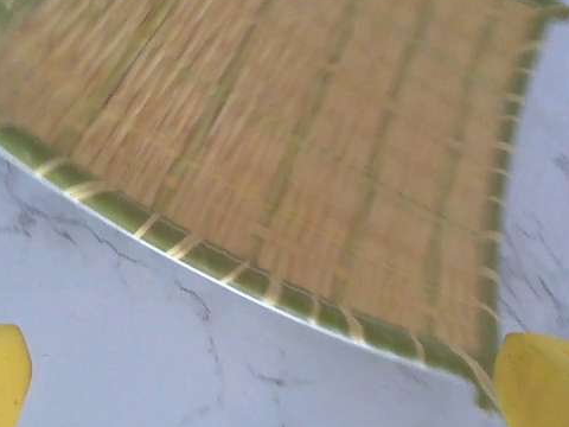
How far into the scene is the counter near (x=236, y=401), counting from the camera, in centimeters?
16.5 centimeters

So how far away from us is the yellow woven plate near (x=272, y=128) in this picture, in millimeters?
179 millimeters

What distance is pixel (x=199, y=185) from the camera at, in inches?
6.2 inches

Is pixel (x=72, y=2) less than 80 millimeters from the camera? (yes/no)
no

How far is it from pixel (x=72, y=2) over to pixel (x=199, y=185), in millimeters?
76 millimeters

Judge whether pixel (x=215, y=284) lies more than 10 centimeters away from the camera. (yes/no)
yes

